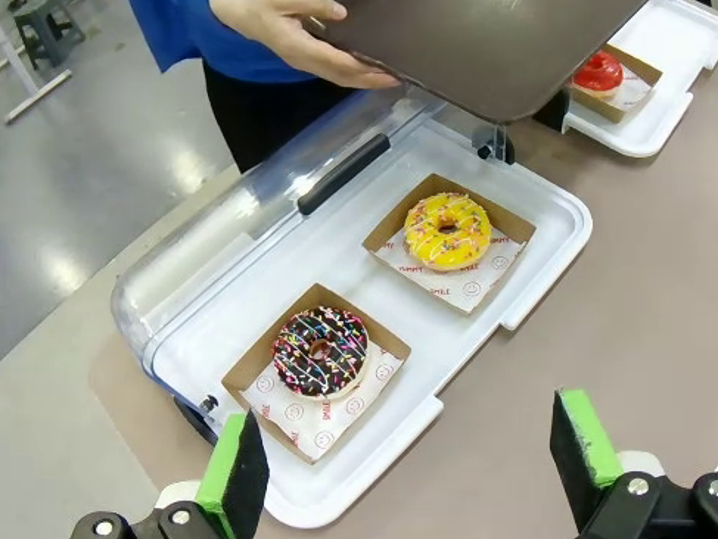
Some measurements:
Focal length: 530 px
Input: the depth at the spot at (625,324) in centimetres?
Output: 50.5
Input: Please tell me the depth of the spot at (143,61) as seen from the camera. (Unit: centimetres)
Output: 260.7
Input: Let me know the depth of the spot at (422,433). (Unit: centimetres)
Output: 48.4
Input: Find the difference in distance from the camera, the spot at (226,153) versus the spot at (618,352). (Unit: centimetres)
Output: 159.1
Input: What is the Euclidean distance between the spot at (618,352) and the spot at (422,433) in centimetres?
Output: 21.4
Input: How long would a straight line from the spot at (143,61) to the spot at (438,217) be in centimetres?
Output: 263.0
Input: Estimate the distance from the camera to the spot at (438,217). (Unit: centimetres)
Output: 57.0
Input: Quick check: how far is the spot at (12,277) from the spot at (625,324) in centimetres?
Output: 222.0
